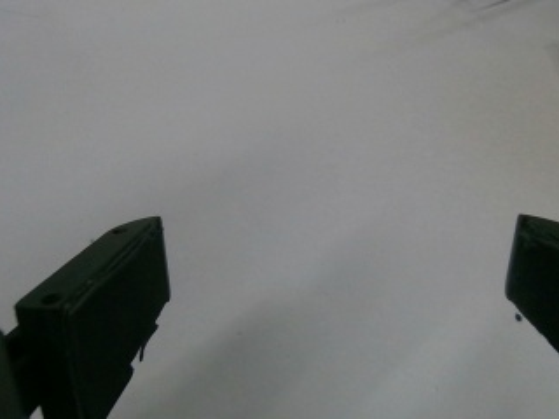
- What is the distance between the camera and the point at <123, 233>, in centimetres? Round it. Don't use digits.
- Nine centimetres
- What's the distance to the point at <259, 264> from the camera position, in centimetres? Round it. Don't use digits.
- Sixteen centimetres
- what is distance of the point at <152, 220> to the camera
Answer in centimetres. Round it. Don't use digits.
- Nine centimetres
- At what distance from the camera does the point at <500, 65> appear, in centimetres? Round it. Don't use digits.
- Twenty-eight centimetres
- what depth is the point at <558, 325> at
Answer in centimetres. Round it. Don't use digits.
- Seven centimetres
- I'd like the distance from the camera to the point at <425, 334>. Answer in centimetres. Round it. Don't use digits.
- Fourteen centimetres
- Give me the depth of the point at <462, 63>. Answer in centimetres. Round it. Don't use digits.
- Twenty-seven centimetres
